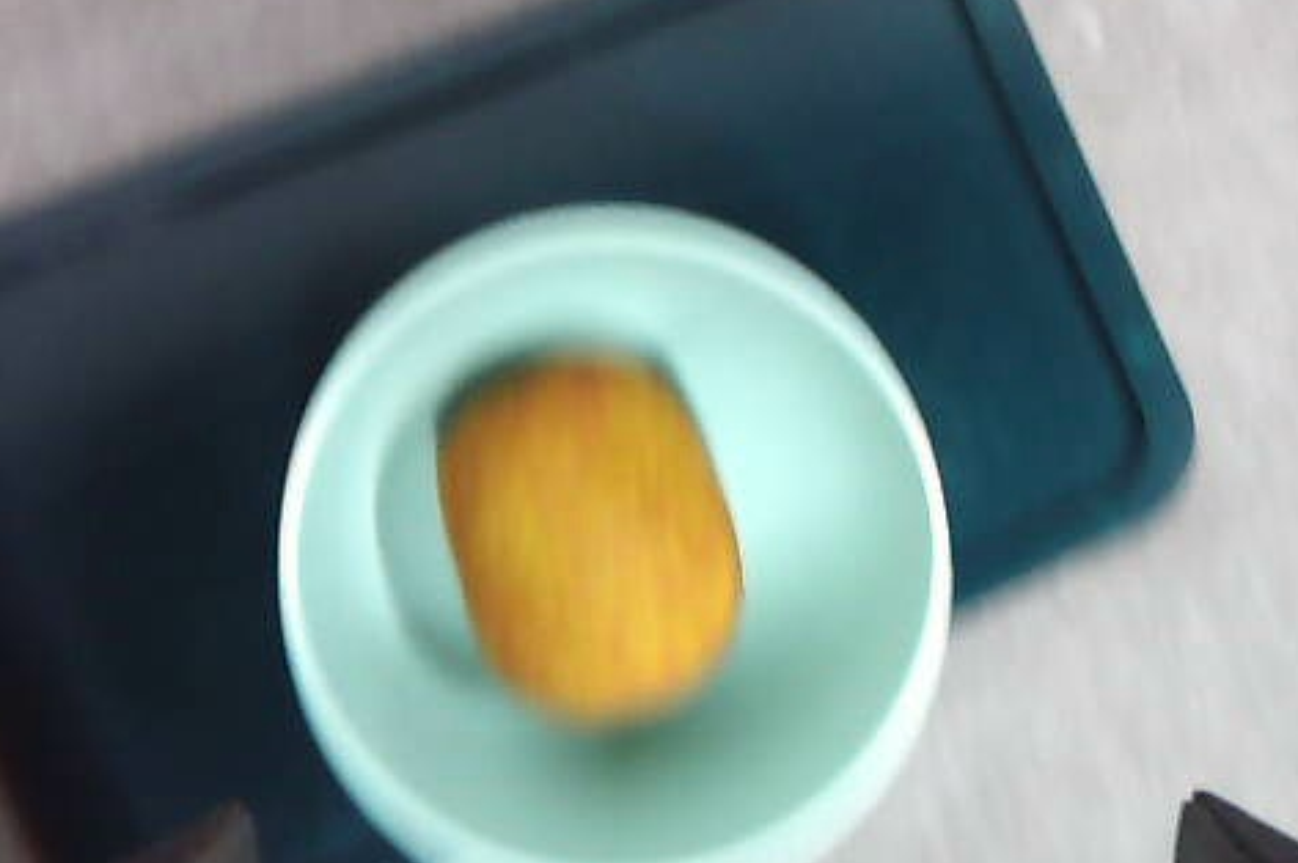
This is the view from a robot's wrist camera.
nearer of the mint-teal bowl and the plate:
The mint-teal bowl
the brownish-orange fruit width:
2.2 in
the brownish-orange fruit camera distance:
9.4 in
